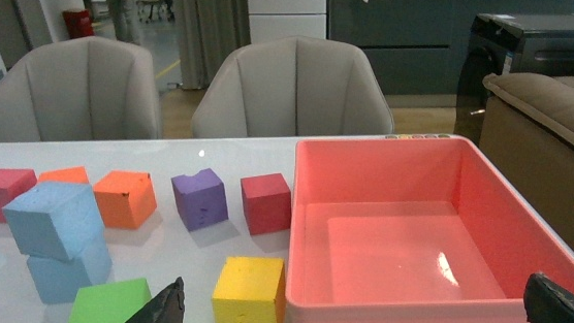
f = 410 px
The approach depth from the fingertips to the blue block near (54, 219) is about 0.26 m.
The off-center distance of the blue block near (54, 219) from the gripper centerline is 0.25 m to the left.
